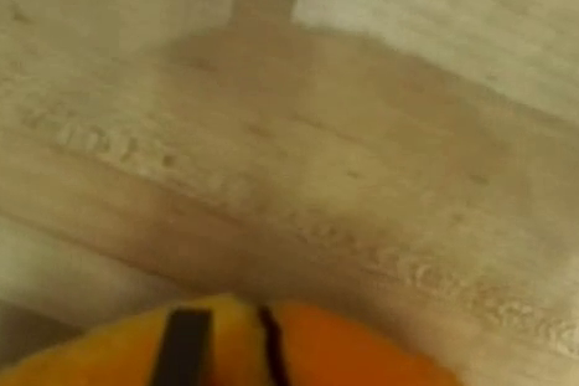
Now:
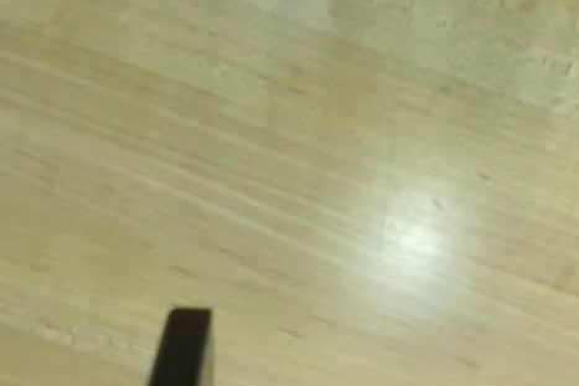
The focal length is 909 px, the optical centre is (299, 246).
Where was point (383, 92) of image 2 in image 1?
out of view
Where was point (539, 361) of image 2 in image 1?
out of view
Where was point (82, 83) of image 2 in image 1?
out of view
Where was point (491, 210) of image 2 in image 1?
out of view
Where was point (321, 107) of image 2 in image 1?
out of view
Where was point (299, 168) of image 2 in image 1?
out of view
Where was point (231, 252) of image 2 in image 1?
out of view
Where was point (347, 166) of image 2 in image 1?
out of view
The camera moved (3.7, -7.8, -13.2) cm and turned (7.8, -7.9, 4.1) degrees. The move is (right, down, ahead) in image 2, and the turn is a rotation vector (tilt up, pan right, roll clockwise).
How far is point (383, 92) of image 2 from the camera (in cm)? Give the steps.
In image 1: out of view, so can't triangulate
Depth ≈ 23.3 cm
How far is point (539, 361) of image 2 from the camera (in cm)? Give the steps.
In image 1: out of view, so can't triangulate
Depth ≈ 27.2 cm
